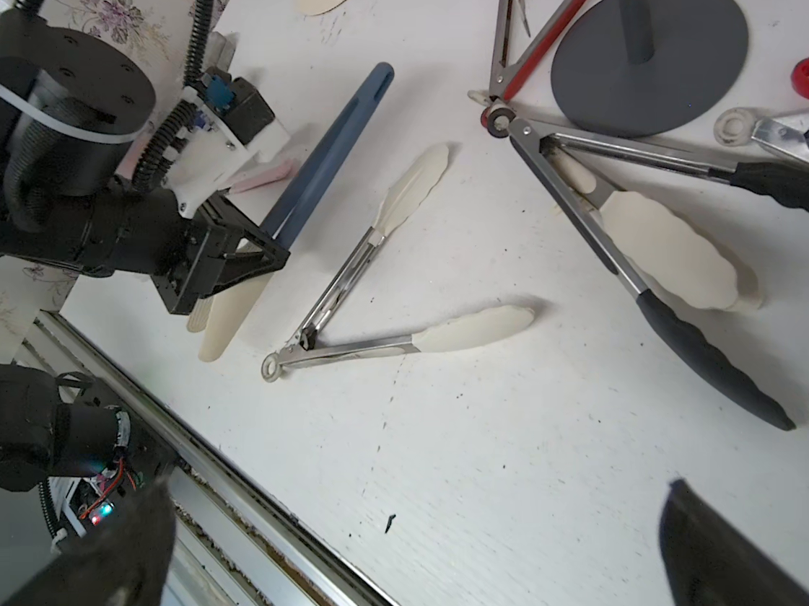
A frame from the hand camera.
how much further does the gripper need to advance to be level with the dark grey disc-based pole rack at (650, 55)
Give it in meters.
0.334 meters along the approach axis.
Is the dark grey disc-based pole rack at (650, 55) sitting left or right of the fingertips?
Going by the photo, right.
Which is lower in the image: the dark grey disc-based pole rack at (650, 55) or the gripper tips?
In the image, the gripper tips appear lower than the dark grey disc-based pole rack at (650, 55).
